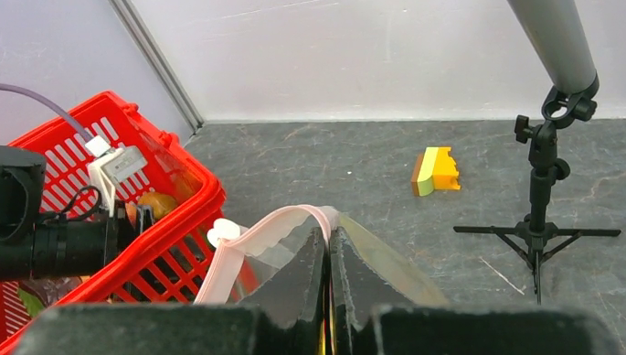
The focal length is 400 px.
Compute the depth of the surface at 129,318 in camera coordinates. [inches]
1.3 inches, roughly.
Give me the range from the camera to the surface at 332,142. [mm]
Its depth is about 776 millimetres.
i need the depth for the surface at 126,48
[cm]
I'd say 90.9 centimetres.
